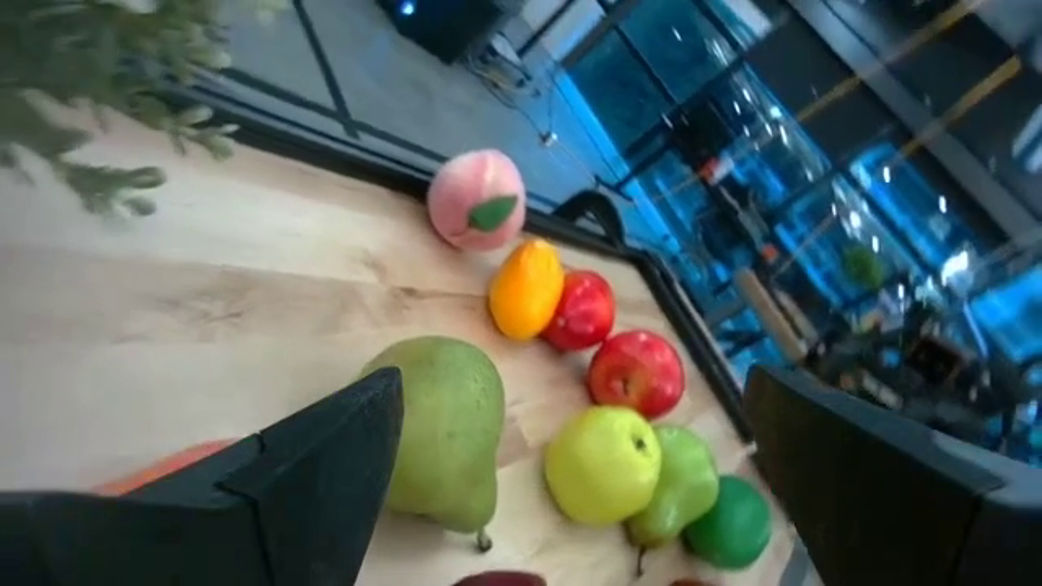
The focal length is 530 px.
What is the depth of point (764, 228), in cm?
420.9
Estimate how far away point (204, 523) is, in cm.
5.2
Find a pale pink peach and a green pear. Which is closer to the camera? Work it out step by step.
Pale pink peach: pixel (479, 176), depth ~ 39.8 cm
Green pear: pixel (443, 477), depth ~ 21.3 cm
Compare the depths: 21.3 < 39.8
Closer: green pear
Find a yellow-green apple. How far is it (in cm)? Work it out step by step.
Pixel: (603, 463)
Edge pixels: (602, 407), (602, 524)
Size in pixels = 524 - 407 = 117 px
True size ~ 7.1 cm
Distance from the camera = focal length * true size / size in pixels = 530 * 7.1 / 117 = 32.2 cm
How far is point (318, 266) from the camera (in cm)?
30.5
